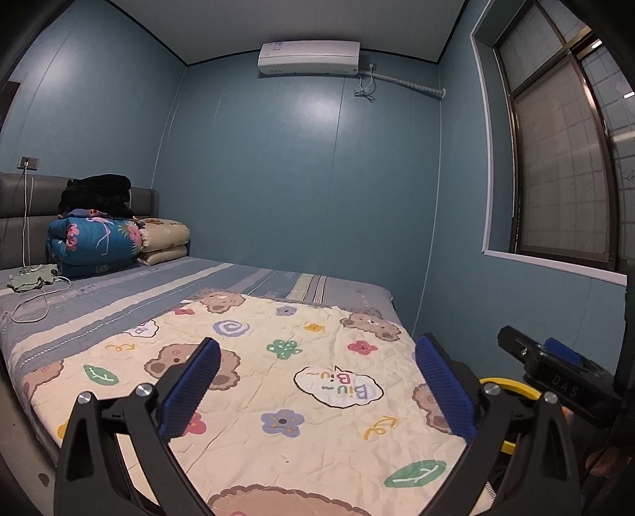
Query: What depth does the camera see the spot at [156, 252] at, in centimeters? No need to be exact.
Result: 157 centimeters
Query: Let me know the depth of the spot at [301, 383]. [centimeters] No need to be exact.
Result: 50 centimeters
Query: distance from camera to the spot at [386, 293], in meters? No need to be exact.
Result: 1.69 meters
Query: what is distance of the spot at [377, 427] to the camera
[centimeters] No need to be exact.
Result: 37 centimeters
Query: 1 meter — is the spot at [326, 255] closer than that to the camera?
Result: no
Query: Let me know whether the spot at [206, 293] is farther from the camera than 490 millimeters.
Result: yes
